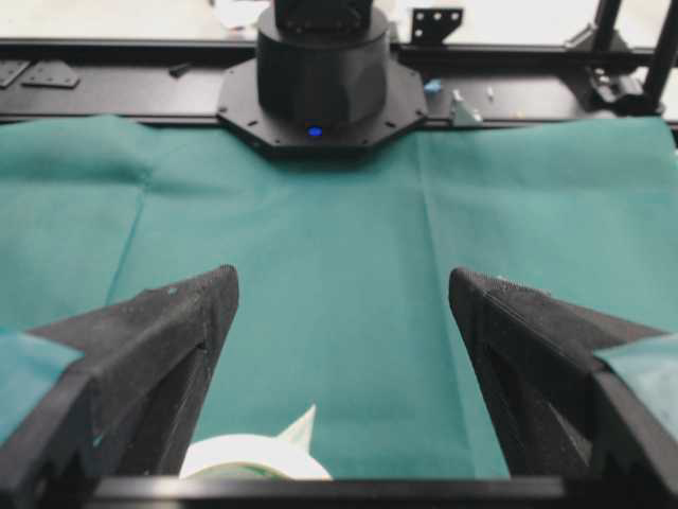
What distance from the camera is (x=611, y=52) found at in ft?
2.537

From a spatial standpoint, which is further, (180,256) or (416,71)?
(416,71)

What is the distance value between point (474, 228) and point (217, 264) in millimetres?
213

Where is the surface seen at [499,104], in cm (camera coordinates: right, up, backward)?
(18.4, 15.5, -71.7)

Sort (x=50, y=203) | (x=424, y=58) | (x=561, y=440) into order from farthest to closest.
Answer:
(x=424, y=58) > (x=50, y=203) > (x=561, y=440)

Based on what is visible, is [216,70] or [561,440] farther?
[216,70]

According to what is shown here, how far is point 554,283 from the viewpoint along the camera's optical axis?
0.511 meters

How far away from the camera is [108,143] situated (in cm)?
61.9

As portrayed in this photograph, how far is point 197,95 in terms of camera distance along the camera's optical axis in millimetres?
728

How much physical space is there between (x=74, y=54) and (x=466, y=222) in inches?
20.29

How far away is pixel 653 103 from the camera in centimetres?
71.3

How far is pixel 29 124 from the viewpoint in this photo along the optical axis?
25.09 inches

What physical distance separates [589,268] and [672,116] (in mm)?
294

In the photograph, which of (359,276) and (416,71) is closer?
(359,276)

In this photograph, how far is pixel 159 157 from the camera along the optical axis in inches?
24.41

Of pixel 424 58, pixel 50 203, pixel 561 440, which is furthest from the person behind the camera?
pixel 424 58

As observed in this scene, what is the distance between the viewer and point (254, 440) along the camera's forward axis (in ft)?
1.173

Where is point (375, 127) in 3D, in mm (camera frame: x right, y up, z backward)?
(45, 114, -630)

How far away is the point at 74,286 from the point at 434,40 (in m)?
0.515

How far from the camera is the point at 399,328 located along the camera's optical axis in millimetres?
472

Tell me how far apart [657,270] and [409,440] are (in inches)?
10.34

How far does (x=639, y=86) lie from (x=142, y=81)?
548 millimetres

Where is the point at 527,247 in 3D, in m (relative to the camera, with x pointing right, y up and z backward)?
(0.161, 0.002, -0.543)
